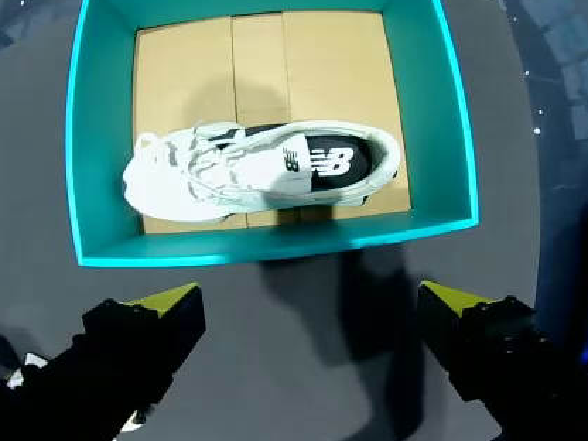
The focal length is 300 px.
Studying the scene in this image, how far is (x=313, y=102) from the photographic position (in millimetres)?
350

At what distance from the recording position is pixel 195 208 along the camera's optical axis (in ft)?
0.937

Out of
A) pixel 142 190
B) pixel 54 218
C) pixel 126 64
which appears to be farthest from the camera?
pixel 54 218

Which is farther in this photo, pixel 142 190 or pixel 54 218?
pixel 54 218

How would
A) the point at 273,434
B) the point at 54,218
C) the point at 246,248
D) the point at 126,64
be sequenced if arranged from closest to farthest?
1. the point at 246,248
2. the point at 126,64
3. the point at 54,218
4. the point at 273,434

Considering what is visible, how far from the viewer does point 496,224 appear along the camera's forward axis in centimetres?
39.1

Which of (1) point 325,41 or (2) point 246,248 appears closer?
(2) point 246,248

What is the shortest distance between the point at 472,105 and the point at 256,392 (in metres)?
0.538

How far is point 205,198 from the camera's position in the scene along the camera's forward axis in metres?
0.268

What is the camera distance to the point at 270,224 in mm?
363

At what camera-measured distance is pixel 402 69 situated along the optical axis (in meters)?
0.325

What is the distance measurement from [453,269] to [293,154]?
29.9 centimetres

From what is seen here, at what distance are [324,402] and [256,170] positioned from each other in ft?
1.200

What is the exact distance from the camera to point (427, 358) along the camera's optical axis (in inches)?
16.05

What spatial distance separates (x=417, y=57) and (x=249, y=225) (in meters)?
0.282

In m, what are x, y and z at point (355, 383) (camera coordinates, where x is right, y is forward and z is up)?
(0.089, 0.403, -0.252)

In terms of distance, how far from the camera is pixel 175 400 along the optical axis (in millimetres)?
392

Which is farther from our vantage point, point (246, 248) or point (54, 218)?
point (54, 218)

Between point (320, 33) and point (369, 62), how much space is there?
0.255ft

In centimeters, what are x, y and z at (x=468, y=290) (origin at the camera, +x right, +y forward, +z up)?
(26.6, 39.9, -11.6)

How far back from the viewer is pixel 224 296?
375 mm

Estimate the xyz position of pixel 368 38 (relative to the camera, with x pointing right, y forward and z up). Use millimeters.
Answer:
(99, 342, 243)

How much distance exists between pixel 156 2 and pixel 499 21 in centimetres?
56.0
